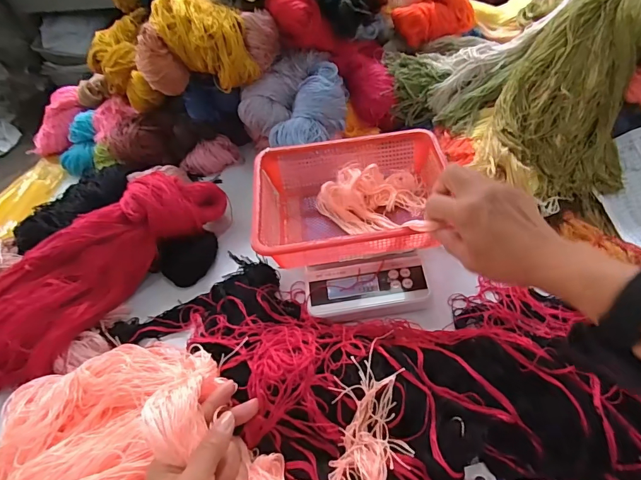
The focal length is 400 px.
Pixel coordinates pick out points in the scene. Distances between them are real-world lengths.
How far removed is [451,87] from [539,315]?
39.3cm

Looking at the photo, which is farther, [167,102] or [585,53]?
[167,102]

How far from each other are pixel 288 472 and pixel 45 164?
29.00 inches

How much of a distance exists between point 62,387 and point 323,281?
29.7cm

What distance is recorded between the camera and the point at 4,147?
2.17m

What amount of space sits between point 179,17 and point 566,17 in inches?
21.88

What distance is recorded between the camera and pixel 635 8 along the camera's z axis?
506 mm

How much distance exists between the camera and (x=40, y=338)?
48.6 centimetres

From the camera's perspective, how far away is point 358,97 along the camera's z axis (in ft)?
2.21

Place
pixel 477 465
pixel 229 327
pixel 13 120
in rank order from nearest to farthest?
pixel 477 465
pixel 229 327
pixel 13 120

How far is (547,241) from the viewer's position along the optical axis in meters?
0.31

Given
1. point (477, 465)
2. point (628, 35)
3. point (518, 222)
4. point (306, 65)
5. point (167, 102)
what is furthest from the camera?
point (167, 102)

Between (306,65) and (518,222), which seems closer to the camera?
(518,222)

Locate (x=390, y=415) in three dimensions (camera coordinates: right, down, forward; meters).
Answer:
(0.067, 0.166, 0.373)

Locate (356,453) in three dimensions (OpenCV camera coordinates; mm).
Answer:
(34, 193, 360)

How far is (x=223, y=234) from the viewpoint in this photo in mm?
610

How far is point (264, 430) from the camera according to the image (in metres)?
0.38

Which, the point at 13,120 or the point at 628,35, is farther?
the point at 13,120

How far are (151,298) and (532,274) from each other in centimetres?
46.6

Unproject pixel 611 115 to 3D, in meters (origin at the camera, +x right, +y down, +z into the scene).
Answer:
(0.416, -0.178, 0.536)

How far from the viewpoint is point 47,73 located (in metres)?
2.36

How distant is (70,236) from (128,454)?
0.920 ft

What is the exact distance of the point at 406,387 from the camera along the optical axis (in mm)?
387
